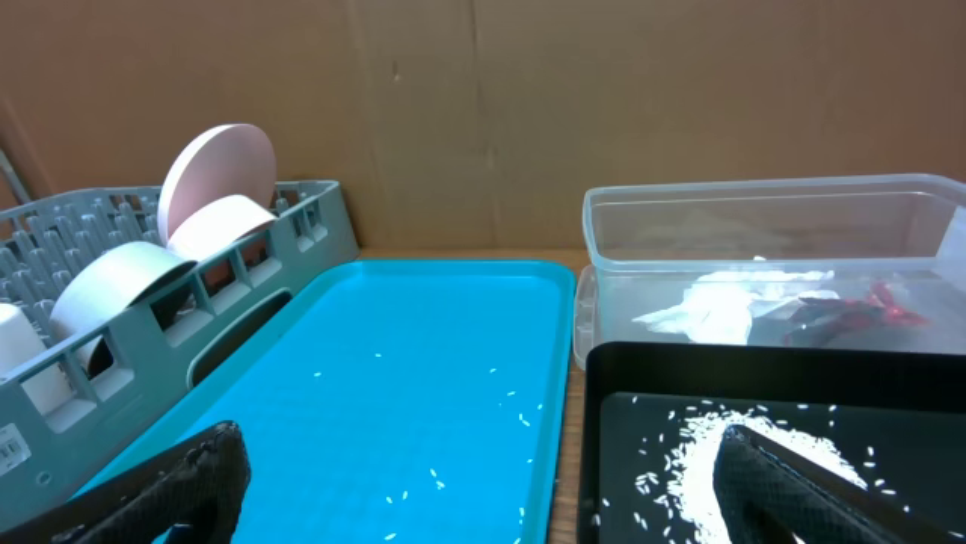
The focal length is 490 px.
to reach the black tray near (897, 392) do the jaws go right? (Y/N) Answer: Y
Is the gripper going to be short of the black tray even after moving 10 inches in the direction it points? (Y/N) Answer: N
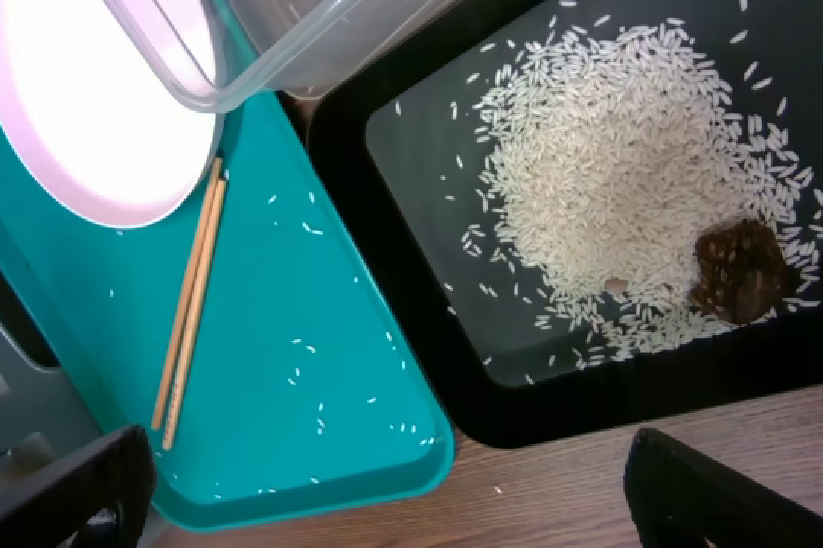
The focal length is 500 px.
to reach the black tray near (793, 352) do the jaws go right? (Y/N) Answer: Y
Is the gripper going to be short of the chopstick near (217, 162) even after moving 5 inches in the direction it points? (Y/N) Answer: Y
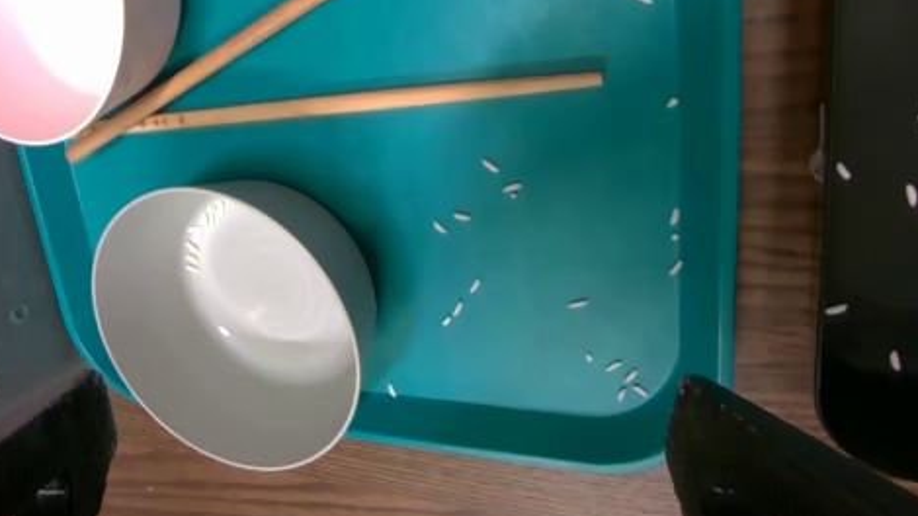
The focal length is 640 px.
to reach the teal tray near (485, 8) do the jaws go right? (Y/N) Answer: Y
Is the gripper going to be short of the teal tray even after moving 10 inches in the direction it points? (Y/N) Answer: N
